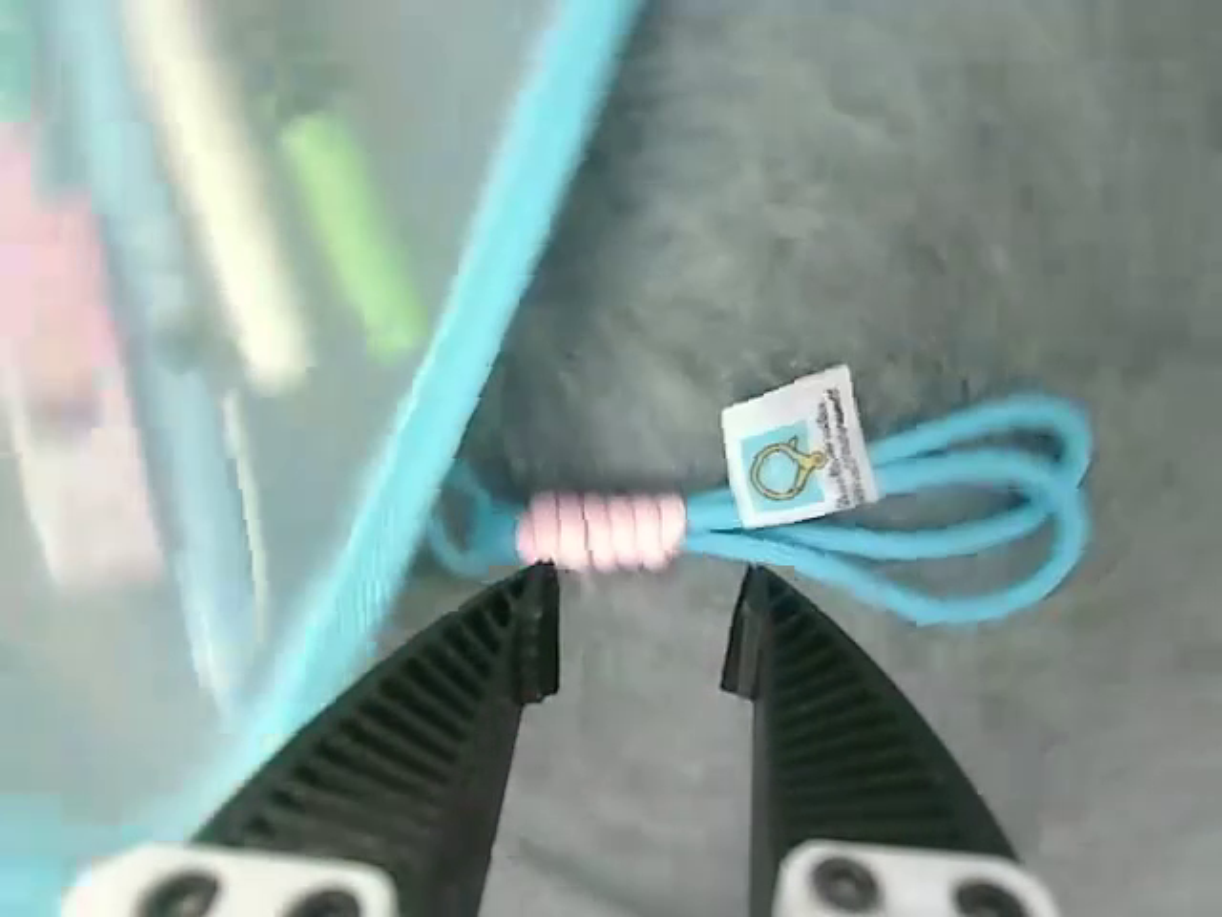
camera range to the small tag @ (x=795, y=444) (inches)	7.4
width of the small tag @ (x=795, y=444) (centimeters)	3.0
